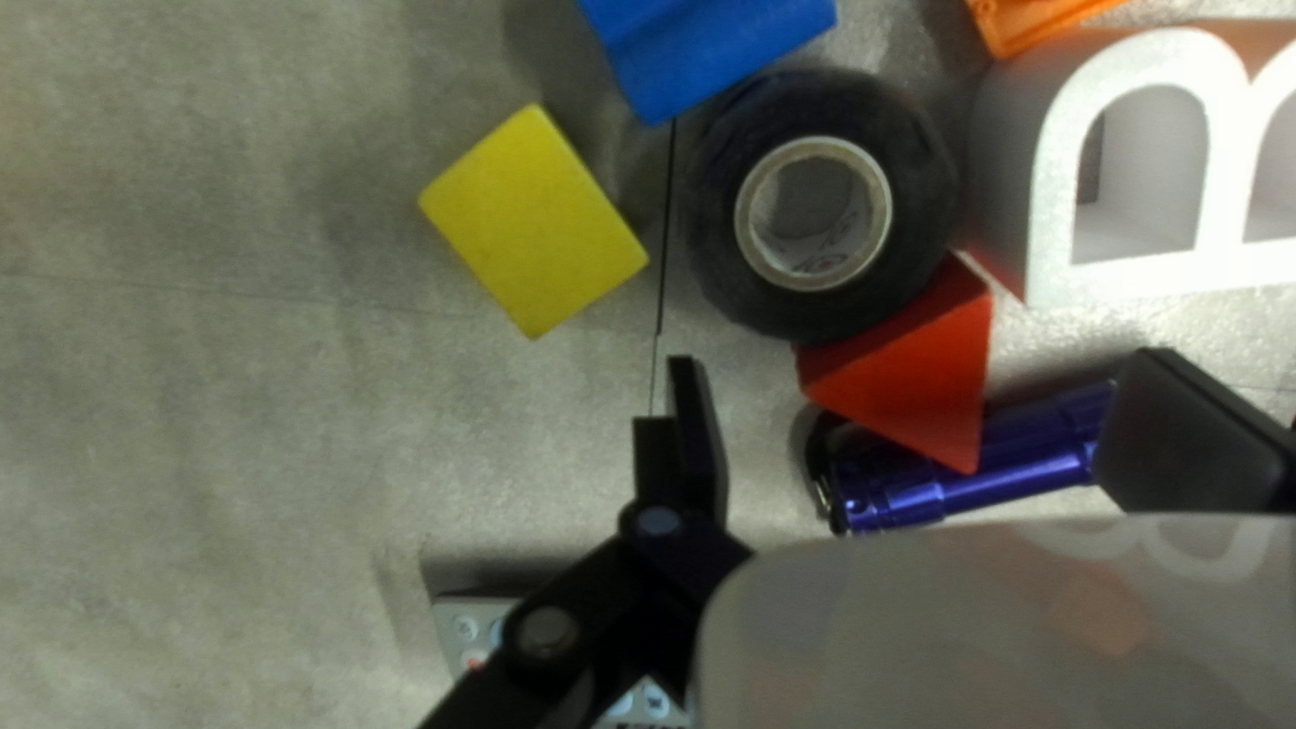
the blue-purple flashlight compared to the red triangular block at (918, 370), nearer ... The red triangular block
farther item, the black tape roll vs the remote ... The remote
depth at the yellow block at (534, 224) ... 15.1 cm
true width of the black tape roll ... 5.4 cm
